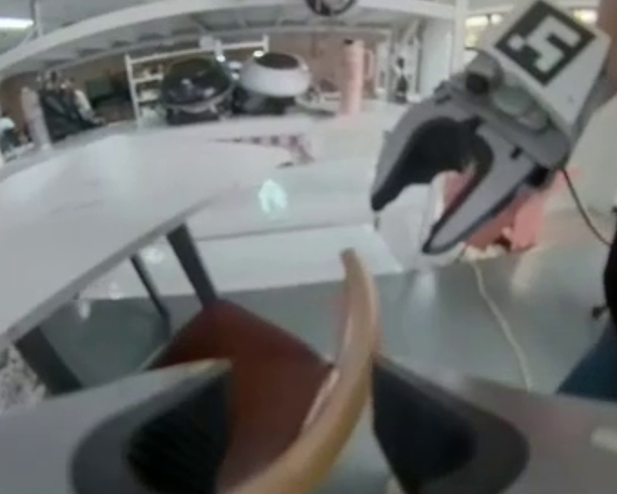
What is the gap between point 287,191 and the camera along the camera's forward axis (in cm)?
130.3

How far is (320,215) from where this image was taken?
116.4 centimetres

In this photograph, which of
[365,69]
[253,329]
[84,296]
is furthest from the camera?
[84,296]

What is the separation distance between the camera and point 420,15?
0.722 m

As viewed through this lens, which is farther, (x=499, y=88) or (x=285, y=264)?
(x=285, y=264)

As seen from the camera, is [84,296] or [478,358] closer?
[478,358]

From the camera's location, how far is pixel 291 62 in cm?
89.6

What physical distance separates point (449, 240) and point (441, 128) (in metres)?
0.091

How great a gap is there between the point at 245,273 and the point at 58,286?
1.196 meters

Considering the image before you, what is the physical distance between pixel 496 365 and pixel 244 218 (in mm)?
1146

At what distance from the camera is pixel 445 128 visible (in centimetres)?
19.0

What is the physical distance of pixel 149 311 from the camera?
108.4 centimetres

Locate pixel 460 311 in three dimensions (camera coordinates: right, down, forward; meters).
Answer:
(0.635, 0.277, 1.062)

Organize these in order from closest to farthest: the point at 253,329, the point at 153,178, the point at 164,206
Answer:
1. the point at 164,206
2. the point at 153,178
3. the point at 253,329

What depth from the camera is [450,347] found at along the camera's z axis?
93.8 centimetres

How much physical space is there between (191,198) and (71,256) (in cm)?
17.0

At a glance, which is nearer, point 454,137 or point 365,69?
point 454,137

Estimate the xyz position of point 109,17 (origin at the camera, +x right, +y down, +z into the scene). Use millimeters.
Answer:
(-592, -677, 536)

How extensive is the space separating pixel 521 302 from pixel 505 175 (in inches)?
50.28

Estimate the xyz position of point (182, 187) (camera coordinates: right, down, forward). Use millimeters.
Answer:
(-195, -90, 391)

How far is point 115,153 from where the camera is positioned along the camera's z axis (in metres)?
0.583

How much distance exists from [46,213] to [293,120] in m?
0.746

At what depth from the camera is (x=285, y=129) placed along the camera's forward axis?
0.867m
